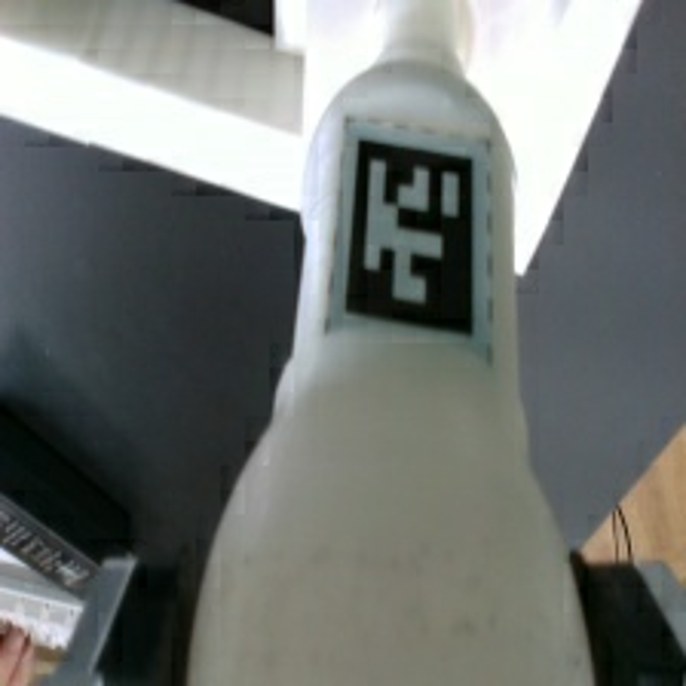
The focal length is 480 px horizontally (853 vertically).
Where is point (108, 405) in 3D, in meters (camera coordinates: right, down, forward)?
(-0.156, 0.025, 0.316)

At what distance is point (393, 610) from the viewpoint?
6.0 cm

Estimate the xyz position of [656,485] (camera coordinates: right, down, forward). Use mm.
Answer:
(1094, 294, 1719)

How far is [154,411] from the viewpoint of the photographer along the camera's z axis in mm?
317

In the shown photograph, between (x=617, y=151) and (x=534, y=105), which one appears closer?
(x=534, y=105)

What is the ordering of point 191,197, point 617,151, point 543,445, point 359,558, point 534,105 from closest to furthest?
1. point 359,558
2. point 534,105
3. point 617,151
4. point 191,197
5. point 543,445

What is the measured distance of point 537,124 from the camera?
169mm

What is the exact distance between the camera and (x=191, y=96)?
16.9 centimetres

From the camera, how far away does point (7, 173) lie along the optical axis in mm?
230

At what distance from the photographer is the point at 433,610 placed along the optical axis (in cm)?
6.0

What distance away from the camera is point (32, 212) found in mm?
242

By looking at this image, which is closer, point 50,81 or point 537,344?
point 50,81

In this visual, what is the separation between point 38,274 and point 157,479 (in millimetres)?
127

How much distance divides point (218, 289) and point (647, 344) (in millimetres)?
230

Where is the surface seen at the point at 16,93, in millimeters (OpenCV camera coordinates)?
(-116, -48, 170)

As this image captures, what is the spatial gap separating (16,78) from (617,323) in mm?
274

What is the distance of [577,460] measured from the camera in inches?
12.43

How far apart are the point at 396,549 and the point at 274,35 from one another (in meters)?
0.156

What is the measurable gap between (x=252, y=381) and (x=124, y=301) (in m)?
0.076

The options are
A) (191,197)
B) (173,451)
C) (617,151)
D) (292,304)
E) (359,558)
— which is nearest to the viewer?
(359,558)

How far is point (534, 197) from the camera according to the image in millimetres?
183

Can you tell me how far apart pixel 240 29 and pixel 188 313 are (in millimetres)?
113

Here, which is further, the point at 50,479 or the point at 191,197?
the point at 50,479
